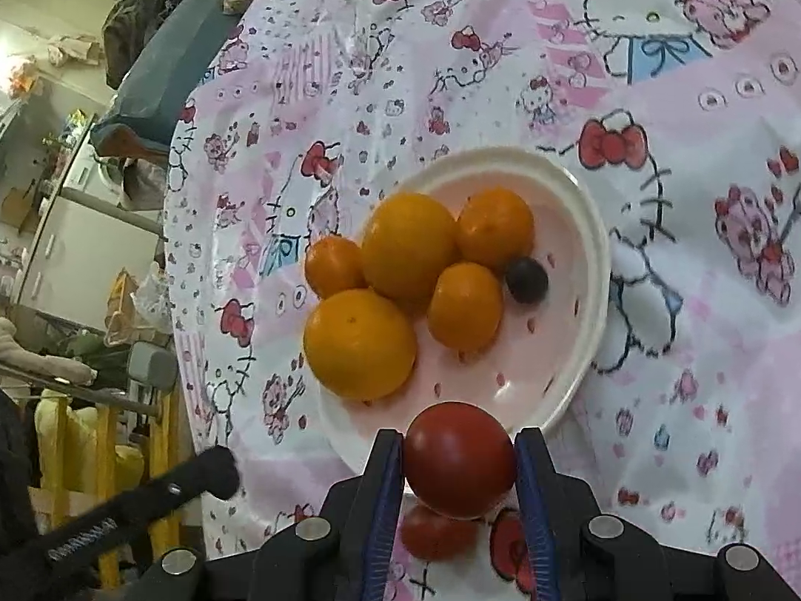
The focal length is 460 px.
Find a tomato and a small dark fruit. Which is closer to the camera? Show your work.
Tomato: pixel (459, 454), depth ≈ 11.0 cm
Small dark fruit: pixel (524, 277), depth ≈ 21.9 cm
Compare the depths: 11.0 < 21.9
Answer: tomato
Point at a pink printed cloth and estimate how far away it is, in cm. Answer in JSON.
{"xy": [792, 57], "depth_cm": 14.9}
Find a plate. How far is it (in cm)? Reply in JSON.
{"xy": [524, 381], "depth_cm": 21.9}
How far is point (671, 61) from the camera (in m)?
0.20
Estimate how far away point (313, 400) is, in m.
0.30
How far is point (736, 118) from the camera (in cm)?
16.8
